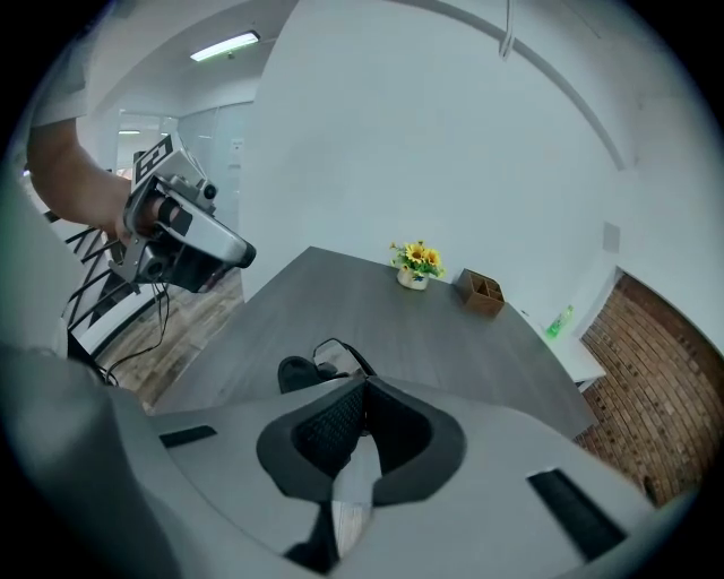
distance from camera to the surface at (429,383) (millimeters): 323
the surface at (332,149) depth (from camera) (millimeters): 574
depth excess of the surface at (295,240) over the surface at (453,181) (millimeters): 178
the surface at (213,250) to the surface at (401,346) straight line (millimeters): 394
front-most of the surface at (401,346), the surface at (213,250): surface at (213,250)
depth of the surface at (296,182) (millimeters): 644
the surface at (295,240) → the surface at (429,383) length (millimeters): 796
